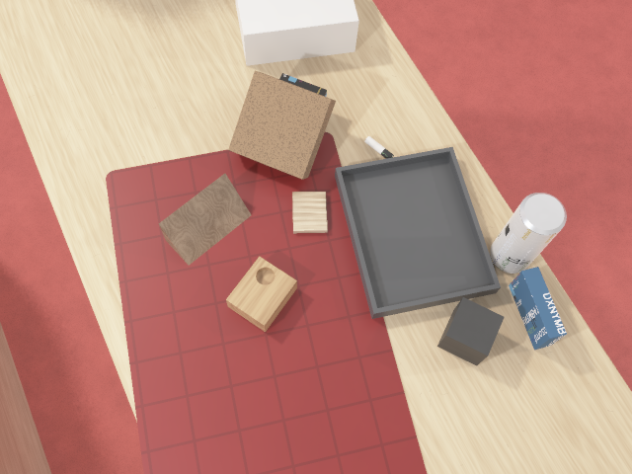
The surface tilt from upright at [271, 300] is 90 deg.
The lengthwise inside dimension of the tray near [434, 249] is 19.3 cm.
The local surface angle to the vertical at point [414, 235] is 90 deg.
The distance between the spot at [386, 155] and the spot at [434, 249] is 14.8 cm.
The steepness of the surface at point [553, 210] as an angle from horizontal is 0 deg.
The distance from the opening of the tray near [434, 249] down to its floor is 1.7 cm.
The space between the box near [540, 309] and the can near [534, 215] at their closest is 1.2 cm.
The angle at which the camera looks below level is 67 deg.
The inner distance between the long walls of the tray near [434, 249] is 15.1 cm.
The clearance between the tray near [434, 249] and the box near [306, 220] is 1.8 cm.
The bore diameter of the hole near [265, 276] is 2.3 cm.
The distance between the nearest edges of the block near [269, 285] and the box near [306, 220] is 5.9 cm.
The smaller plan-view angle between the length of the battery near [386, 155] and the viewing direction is 53 deg.
